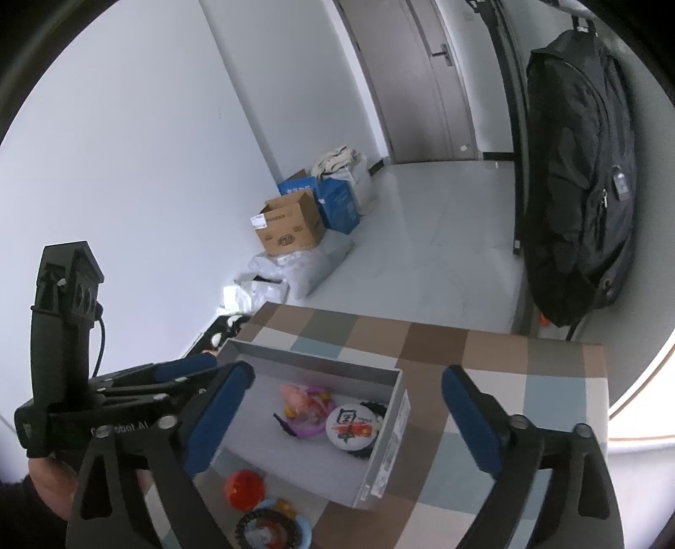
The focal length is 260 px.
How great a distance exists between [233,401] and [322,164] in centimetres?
141.8

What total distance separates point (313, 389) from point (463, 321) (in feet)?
2.140

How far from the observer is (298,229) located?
1060 mm

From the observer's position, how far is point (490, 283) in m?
0.819

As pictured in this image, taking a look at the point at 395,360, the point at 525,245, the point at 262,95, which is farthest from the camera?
the point at 262,95

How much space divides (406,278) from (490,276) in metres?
0.321

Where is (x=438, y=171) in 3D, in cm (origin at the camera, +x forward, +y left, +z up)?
(179.7, -73.7, 96.1)

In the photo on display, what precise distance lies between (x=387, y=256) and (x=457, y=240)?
32.9cm

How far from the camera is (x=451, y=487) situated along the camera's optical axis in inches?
5.37

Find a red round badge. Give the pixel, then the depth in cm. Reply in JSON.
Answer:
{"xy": [245, 486], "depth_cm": 17.1}

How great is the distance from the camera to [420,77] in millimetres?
1518

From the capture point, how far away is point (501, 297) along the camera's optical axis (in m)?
0.755

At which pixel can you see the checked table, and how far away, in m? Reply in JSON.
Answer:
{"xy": [485, 359], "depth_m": 0.207}

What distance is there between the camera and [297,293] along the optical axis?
105.5cm

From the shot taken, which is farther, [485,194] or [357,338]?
[485,194]

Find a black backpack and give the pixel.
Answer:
(582, 190)

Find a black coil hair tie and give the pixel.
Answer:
(274,530)

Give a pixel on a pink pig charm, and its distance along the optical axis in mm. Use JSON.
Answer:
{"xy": [304, 406], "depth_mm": 210}

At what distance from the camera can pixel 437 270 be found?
961 millimetres

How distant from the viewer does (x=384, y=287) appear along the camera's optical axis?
982 millimetres

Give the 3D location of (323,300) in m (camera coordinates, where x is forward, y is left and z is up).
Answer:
(1.030, 0.083, -0.027)

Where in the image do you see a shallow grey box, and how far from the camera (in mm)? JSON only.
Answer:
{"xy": [380, 456], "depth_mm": 134}

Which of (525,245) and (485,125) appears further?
(485,125)
